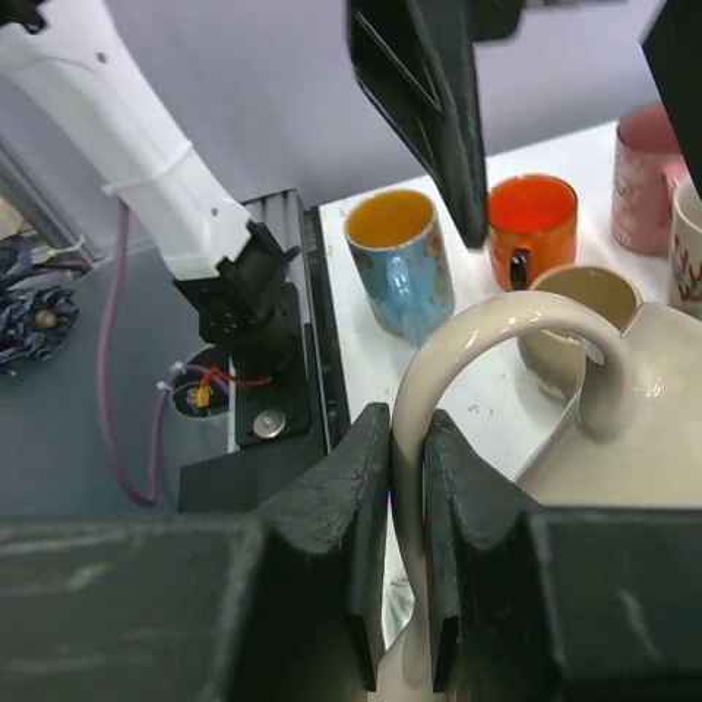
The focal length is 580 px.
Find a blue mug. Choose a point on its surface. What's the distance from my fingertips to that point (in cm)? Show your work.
Where the fingertips would meet: at (406, 421), depth ≈ 14.9 cm
Blue mug: at (392, 249), depth ≈ 47.9 cm
Forward = object depth - fingertip depth = 47.9 - 14.9 = 33.0 cm
Right of the fingertips ≈ -1.8 cm
Down from the fingertips ≈ -10.2 cm
Total distance = √(forward² + right² + down²) = √(33.0² + (-1.8)² + (-10.2)²) = 34.6 cm
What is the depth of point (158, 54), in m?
0.619
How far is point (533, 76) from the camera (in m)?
0.715
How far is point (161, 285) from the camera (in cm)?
70.0
